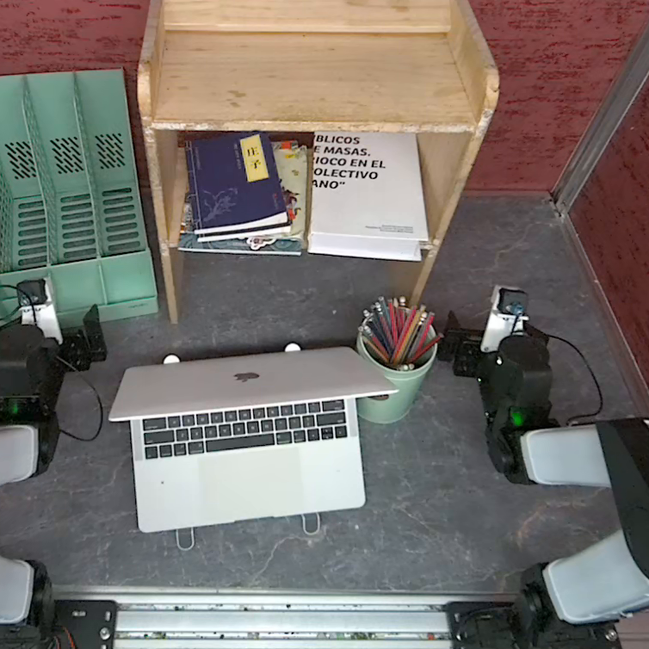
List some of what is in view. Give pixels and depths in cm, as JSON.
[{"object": "green pencil cup", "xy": [379, 409], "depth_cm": 91.6}, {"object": "silver folding laptop stand", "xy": [185, 539], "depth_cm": 81.5}, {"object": "white book with black text", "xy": [367, 190], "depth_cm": 88.5}, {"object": "green file organizer", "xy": [59, 157], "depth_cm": 117.3}, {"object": "wooden shelf", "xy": [210, 60], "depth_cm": 79.0}, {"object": "coloured pencils bunch", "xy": [404, 334], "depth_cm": 87.8}]
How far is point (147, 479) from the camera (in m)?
0.828
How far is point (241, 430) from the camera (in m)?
0.840
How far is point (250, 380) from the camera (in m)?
0.734
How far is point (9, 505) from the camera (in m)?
0.856
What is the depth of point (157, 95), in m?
0.741
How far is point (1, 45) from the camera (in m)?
1.017
